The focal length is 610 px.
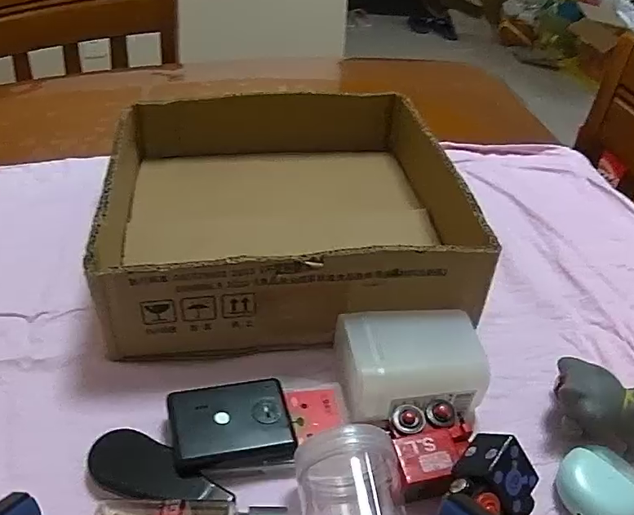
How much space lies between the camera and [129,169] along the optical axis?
48.5 cm

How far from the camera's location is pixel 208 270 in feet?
1.112

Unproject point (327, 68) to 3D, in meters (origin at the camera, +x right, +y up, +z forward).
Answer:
(0.019, 0.256, 0.795)

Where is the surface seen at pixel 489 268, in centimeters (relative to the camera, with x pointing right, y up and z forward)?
(10.9, -0.4, 37.4)

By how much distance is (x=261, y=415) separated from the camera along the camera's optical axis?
0.329 m

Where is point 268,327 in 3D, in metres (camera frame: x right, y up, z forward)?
(-0.030, -0.043, 0.375)

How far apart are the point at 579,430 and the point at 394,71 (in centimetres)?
59.0

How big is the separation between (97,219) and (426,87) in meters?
0.530

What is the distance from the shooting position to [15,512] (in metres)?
0.109

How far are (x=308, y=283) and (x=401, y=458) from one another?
0.115 meters

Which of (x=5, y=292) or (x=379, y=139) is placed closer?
(x=5, y=292)

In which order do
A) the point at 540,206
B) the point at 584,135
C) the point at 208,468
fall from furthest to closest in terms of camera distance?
the point at 584,135 → the point at 540,206 → the point at 208,468

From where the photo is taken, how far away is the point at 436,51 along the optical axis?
10.496ft

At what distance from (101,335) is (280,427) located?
14.9cm

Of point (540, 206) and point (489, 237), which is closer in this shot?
point (489, 237)

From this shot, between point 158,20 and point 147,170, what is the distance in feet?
1.766

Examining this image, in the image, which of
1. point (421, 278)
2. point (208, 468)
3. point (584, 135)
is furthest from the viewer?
point (584, 135)

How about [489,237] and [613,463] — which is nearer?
[613,463]

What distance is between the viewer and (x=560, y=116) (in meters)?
2.697

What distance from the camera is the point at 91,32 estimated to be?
0.928 m

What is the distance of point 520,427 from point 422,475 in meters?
0.097

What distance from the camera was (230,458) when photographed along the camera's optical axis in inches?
12.08

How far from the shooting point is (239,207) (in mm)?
495
